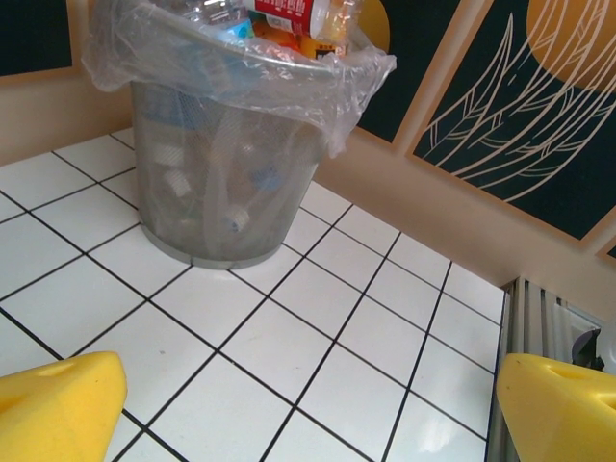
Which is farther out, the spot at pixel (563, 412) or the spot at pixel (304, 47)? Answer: I'd go with the spot at pixel (304, 47).
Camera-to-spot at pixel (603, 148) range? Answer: That's 548 mm.
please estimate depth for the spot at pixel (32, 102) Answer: Looks like 520 mm.
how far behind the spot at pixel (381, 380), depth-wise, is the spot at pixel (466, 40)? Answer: It's 127 mm farther away.
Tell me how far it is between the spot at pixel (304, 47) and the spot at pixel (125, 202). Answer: Close to 337 mm.
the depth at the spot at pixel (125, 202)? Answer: Somewhere near 532 mm.
